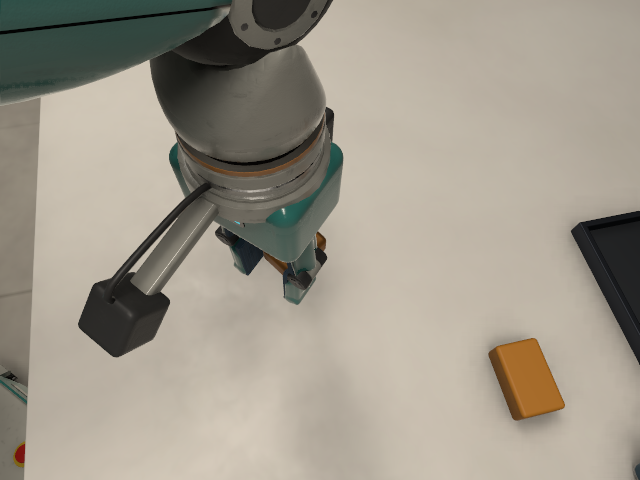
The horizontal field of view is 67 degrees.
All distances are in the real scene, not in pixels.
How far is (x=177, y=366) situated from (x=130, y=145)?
0.29 meters

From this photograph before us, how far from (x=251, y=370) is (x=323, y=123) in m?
0.35

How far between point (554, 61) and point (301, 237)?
0.64 meters

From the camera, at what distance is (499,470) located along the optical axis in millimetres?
452

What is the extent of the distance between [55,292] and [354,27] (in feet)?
1.78

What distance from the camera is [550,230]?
0.57m

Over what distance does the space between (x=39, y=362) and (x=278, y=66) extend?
1.546 feet

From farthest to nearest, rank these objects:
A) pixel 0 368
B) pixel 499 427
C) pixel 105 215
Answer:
pixel 0 368 > pixel 105 215 > pixel 499 427

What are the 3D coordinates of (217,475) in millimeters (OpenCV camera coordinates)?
(-94, 216, 442)

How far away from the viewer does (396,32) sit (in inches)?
28.26

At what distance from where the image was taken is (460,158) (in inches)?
24.23

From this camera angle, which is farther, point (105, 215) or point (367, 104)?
point (367, 104)

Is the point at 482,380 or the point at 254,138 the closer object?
the point at 254,138

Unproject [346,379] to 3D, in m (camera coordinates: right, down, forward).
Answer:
(0.027, 0.141, 0.485)

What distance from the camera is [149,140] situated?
613 millimetres

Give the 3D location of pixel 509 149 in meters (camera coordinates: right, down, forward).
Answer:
(0.246, -0.117, 0.625)

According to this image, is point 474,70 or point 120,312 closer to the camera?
point 120,312

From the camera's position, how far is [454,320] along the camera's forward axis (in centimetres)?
51.7

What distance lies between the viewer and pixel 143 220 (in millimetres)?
560

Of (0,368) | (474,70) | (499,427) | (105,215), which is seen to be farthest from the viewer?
(0,368)

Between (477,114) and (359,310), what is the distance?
0.33 metres

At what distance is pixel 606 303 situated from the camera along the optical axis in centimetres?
53.1

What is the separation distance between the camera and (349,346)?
0.50m
